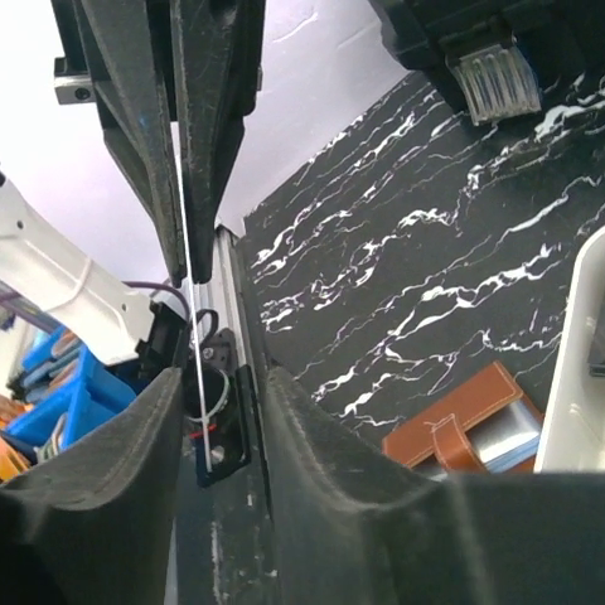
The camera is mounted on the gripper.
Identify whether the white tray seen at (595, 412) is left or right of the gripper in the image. Right
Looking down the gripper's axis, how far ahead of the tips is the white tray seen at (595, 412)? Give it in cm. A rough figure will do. Approx. 7 centimetres
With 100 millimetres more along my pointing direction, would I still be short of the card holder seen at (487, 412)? No
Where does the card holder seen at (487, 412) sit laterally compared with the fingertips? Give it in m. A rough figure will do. 0.17 metres to the right
